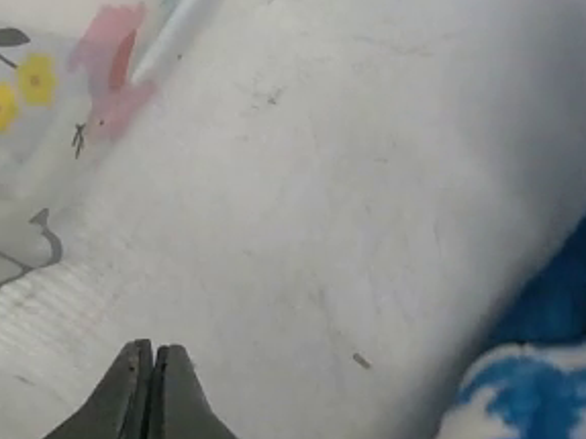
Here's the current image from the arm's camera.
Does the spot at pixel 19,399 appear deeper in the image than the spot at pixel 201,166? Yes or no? No
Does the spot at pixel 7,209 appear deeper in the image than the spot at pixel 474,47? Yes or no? No
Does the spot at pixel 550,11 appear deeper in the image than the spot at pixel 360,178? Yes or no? Yes
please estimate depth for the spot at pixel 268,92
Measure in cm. Around 34.5 centimetres.
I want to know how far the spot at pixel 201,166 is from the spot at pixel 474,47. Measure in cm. Straight line: 15.7 centimetres.
